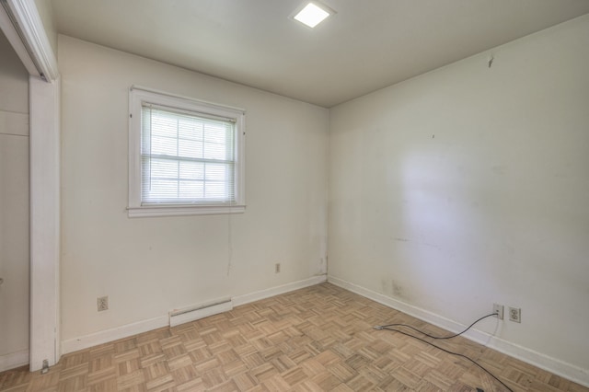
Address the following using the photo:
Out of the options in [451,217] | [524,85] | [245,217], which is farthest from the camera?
[245,217]

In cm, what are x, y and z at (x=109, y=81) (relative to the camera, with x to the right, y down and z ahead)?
(-161, -100, 221)

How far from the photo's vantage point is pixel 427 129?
2.64 m

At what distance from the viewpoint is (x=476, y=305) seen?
7.45ft

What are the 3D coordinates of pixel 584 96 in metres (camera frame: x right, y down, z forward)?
(2.04, -0.70, 1.78)

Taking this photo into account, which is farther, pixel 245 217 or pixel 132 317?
pixel 245 217

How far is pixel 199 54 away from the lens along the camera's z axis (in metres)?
2.31

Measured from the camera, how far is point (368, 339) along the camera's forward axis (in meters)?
2.29

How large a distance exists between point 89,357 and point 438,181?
3416 mm

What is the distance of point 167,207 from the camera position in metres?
2.46

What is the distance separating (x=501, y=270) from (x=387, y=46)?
2.13 metres

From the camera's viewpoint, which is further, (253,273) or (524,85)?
(253,273)

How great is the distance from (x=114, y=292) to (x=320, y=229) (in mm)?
2504

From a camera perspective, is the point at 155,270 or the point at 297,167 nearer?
the point at 155,270

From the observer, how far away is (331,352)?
6.84 feet

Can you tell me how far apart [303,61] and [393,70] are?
0.95 meters

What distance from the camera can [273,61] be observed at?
2420mm

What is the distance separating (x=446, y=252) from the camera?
97.5 inches

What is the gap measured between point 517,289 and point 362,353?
1.36 m

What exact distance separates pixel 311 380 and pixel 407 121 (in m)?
2.62

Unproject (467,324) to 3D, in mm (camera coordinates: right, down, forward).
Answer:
(1593, 1179, 2324)

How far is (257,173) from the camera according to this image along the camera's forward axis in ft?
10.1

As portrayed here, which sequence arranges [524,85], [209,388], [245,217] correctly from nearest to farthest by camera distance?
[209,388]
[524,85]
[245,217]
